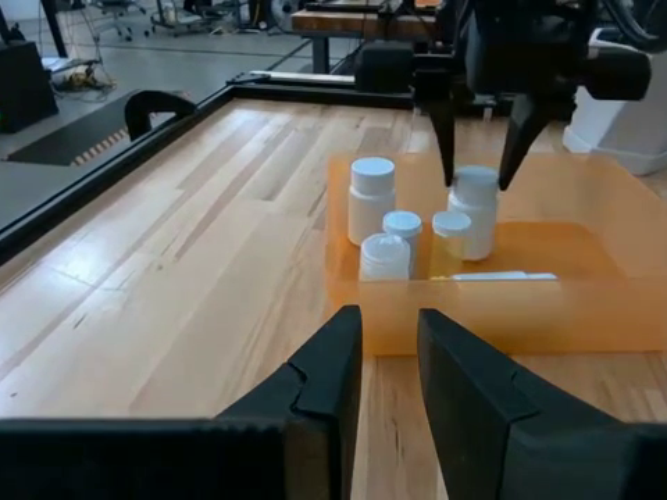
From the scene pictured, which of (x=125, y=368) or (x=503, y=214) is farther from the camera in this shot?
(x=503, y=214)

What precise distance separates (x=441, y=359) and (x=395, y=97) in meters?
0.698

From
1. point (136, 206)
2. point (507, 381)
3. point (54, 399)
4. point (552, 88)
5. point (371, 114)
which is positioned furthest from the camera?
point (371, 114)

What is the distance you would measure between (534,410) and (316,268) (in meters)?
0.317

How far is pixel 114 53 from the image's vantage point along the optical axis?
4355 millimetres

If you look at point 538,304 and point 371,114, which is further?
point 371,114

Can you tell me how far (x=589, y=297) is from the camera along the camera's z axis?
25.7 cm

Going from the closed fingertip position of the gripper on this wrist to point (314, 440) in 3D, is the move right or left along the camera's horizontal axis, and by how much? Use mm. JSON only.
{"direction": "left", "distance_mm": 17}

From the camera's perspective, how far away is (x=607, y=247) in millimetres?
384

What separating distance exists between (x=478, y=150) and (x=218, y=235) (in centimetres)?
35.8

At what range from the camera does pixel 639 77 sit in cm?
27.6

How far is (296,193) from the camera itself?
0.487m

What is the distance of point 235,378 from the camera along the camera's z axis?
0.919 feet

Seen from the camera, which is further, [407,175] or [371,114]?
[371,114]

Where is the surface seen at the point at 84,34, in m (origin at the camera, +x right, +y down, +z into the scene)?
(-2.497, -2.168, 4.611)

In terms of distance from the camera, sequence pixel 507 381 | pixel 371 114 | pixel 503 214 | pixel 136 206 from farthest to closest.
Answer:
pixel 371 114
pixel 136 206
pixel 503 214
pixel 507 381

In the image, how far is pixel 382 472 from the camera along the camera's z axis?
22.7cm

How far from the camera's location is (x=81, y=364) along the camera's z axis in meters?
0.292

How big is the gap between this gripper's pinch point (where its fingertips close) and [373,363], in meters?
0.188

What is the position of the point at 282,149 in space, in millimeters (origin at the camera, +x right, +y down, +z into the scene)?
(-65, -131, 590)

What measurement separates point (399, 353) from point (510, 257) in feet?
0.508

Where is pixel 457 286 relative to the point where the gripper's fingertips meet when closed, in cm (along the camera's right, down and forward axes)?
(5.6, 0.1, 14.3)

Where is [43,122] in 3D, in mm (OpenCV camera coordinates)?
(-2117, -930, 3373)

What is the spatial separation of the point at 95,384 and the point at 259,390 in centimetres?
25.8

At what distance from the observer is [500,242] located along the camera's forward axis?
40.2cm

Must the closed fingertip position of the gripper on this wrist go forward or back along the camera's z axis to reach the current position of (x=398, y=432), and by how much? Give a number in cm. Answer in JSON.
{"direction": "forward", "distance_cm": 13.8}

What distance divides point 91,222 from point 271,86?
1.454ft
